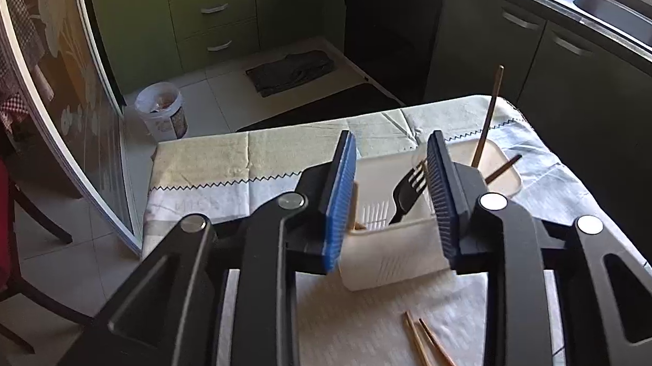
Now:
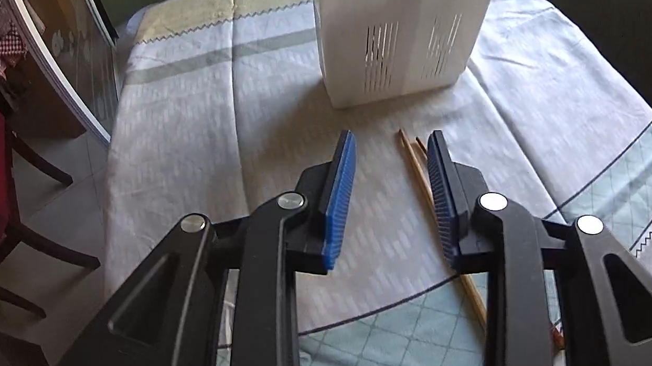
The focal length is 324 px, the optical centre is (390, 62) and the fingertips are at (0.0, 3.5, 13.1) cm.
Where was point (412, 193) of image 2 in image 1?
[413, 363]
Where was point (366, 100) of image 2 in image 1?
[376, 283]
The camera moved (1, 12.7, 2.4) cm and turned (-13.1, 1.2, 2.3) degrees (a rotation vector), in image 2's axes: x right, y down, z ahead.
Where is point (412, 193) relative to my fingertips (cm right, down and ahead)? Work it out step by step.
In image 1: (413, 363)
Lens distortion: too large to triangulate
Depth ≈ 24.0 cm
Right of the camera ≈ 1.7 cm
Down from the camera ≈ 10.4 cm
From the fingertips = (right, down, depth) - fingertips = (1.7, 10.4, 24.0) - (0.0, 3.5, 13.1) = (1.7, 6.9, 10.9) cm
Between the fingers? no
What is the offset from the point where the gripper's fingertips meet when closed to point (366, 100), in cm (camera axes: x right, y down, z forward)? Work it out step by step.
In image 1: (376, 283)
Lens distortion: too large to triangulate
Depth ≈ 29.3 cm
Right of the camera = (x - centre x) * depth / focal length = (366 - 390) * 29.3 / 324 = -2.2 cm
Down from the camera = (y - centre y) * depth / focal length = (100 - 62) * 29.3 / 324 = 3.4 cm
From the fingertips = (right, down, depth) - fingertips = (-2.2, 3.4, 29.3) - (0.0, 3.5, 13.1) = (-2.2, -0.1, 16.2) cm
Between the fingers? no
